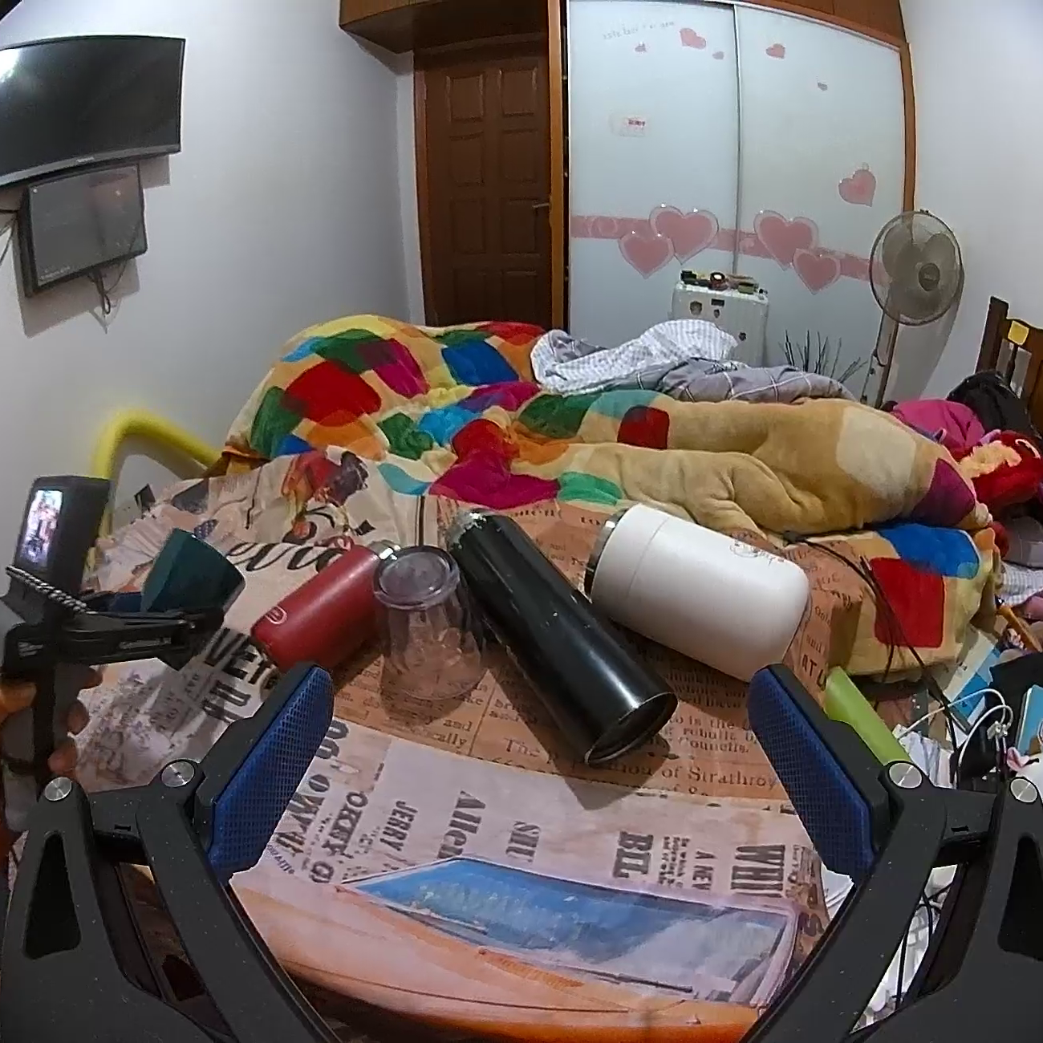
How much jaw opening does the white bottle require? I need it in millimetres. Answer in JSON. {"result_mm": 78}
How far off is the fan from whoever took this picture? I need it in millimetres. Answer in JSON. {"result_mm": 1093}
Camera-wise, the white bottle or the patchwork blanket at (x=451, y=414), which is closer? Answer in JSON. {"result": "white bottle"}
